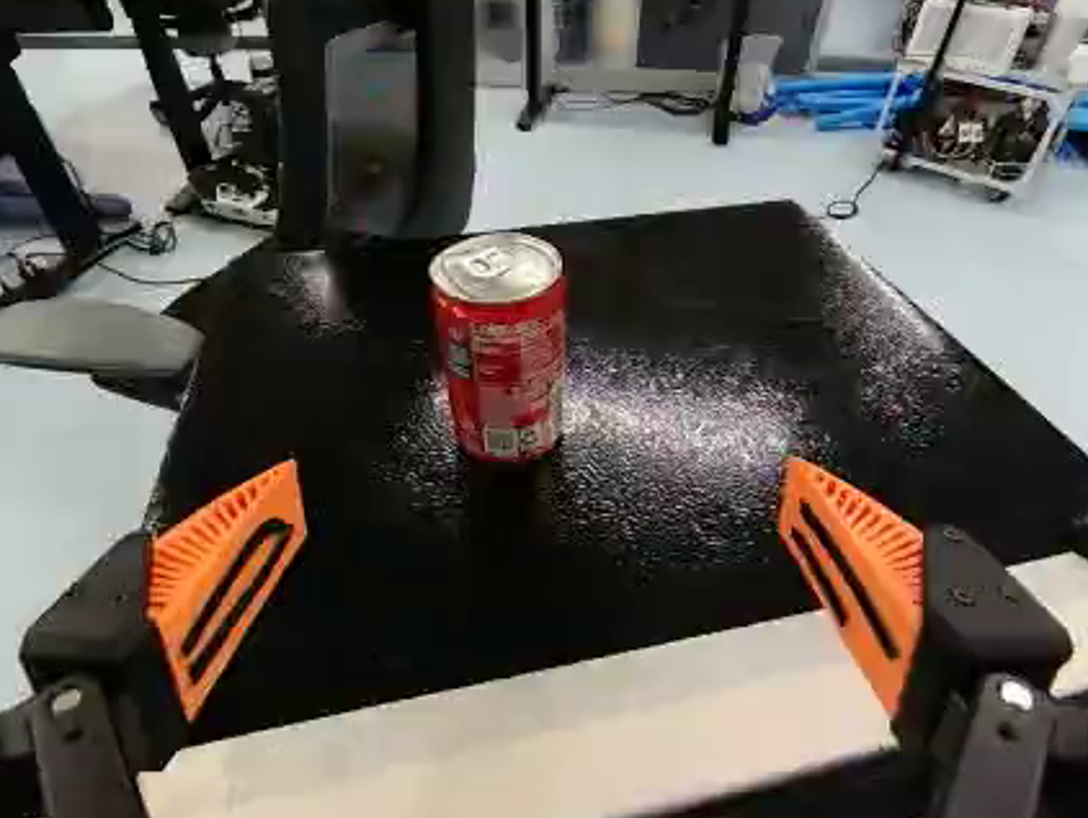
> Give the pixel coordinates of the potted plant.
no potted plant in view
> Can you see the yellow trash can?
no
